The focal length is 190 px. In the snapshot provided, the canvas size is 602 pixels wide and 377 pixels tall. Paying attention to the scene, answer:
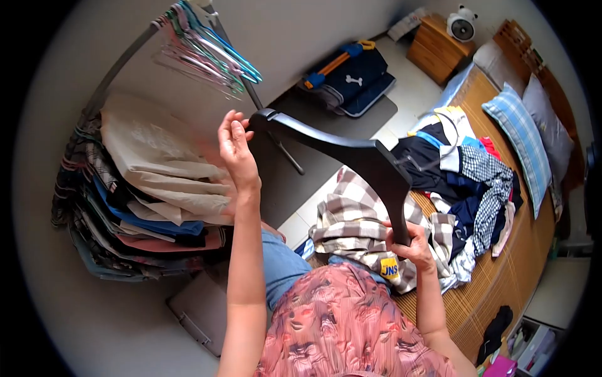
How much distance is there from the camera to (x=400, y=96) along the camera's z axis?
112.9 cm

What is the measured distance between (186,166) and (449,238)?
0.834 m

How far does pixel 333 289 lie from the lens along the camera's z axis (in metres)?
0.357

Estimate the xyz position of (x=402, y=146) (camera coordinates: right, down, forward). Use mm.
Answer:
(355, -162, 641)

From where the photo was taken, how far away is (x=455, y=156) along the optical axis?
1.739 ft

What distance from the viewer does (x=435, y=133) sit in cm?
58.9

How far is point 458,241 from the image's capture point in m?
0.501

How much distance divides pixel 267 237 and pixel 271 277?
0.470 feet

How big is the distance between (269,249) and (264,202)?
514mm

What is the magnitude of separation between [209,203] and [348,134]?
971mm

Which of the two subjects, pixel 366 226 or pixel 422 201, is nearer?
pixel 366 226

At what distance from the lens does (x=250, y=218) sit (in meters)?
0.293

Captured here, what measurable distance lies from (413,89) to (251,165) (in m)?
1.384

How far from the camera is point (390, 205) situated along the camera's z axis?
245mm

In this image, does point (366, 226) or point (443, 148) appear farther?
point (443, 148)

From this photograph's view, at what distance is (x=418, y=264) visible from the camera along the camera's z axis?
0.301 meters

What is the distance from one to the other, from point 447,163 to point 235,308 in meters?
0.737

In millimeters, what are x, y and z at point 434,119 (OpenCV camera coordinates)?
(513, -287, 610)

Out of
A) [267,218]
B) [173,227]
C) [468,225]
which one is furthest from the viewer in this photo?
[267,218]

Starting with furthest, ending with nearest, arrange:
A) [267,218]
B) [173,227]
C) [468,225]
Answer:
[267,218] > [468,225] > [173,227]

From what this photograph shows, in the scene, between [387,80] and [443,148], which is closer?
[443,148]

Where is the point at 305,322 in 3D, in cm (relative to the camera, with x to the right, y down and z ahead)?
(-0.2, 21.8, 26.6)

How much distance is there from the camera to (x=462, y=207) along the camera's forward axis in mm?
518
